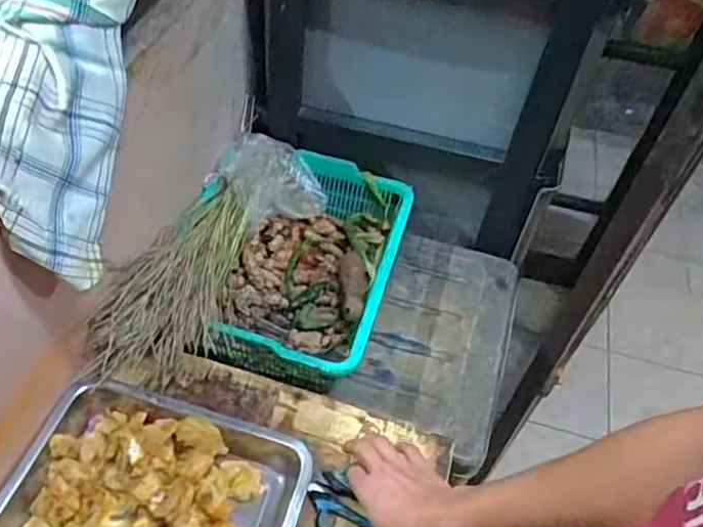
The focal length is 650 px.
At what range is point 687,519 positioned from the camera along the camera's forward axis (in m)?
0.342

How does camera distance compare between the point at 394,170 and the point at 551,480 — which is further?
the point at 394,170

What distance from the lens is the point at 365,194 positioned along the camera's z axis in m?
1.076

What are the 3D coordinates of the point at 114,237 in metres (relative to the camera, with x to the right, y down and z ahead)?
(-0.377, -0.040, 1.003)

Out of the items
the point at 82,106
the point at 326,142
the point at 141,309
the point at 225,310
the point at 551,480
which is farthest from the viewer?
the point at 326,142

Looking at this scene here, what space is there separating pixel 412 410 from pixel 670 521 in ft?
1.755

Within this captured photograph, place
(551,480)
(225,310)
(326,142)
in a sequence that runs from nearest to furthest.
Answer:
(551,480), (225,310), (326,142)

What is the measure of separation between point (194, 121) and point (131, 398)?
1.367 feet

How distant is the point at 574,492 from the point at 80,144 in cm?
52.1

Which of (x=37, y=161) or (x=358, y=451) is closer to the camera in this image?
(x=37, y=161)

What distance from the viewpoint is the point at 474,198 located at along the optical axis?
107.2cm

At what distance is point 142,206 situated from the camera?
99.8 cm

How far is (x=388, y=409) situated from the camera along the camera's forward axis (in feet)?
2.854

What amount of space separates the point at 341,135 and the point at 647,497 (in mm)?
738

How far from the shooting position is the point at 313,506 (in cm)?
70.8

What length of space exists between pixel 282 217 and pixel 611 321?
4.262 feet

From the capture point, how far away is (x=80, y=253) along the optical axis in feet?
1.957

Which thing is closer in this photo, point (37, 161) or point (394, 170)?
point (37, 161)

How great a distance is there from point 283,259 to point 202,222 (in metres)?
0.145

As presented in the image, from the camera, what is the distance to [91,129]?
610 mm

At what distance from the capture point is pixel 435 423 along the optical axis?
87.3 centimetres

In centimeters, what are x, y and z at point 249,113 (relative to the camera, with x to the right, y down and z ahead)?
(-16.6, -24.0, 103.8)

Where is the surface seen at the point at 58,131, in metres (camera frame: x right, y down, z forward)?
(-0.270, -0.121, 0.581)
